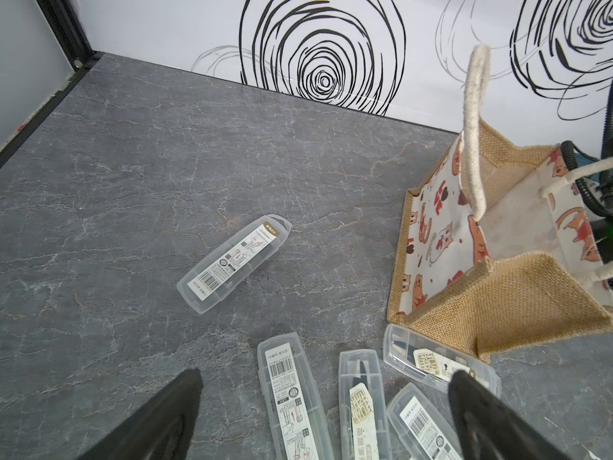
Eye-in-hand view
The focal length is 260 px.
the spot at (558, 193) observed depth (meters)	0.27
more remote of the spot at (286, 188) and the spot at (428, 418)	spot at (286, 188)
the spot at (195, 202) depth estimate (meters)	0.34
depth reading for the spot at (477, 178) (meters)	0.18
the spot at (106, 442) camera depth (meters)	0.06
